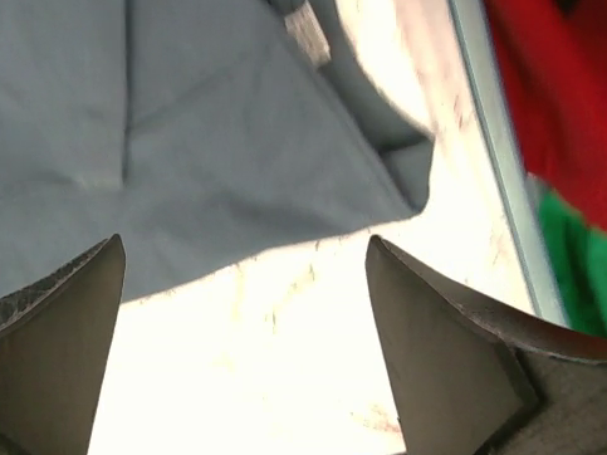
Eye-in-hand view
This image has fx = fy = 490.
What's the distance from the claw tips to the cloth at column 74, row 79?
Options: 17.4 cm | 30.9 cm | 54.7 cm

17.4 cm

